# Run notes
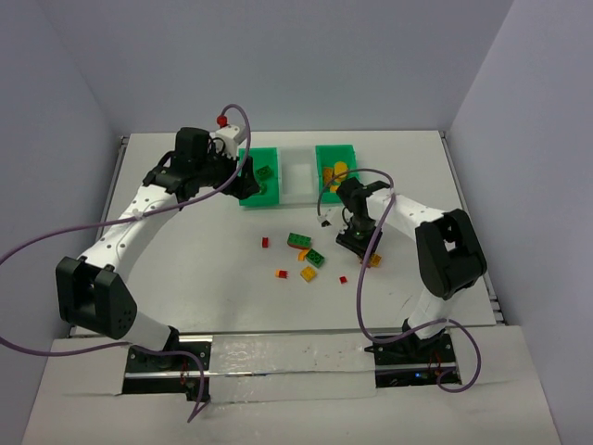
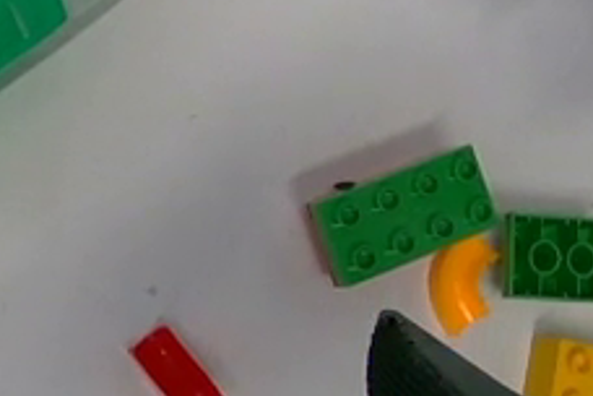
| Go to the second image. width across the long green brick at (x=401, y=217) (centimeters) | 3.2 |
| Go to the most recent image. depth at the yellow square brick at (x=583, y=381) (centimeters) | 38.0 |
